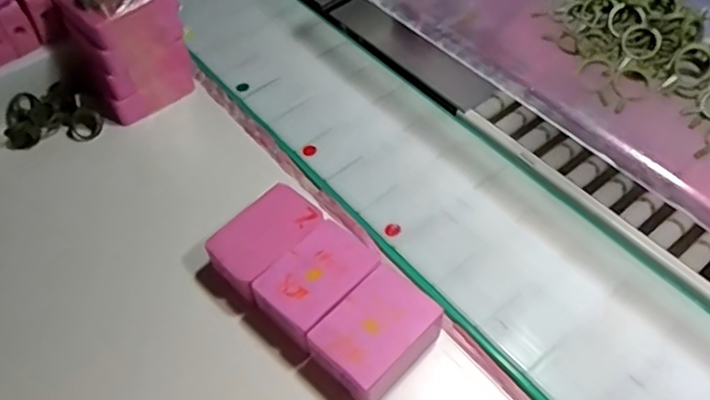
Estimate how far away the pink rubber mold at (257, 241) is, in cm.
41.2
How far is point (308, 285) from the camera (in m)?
0.37
